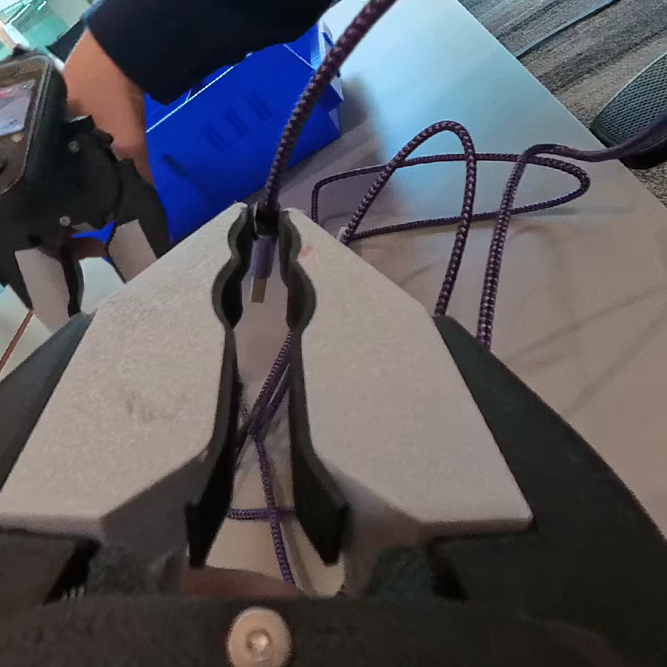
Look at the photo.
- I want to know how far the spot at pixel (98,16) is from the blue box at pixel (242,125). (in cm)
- 16.1cm.
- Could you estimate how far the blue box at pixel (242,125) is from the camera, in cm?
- 42.9cm.
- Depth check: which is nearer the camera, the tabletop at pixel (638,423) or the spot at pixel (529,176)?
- The tabletop at pixel (638,423).
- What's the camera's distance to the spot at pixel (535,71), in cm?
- 173.9cm.
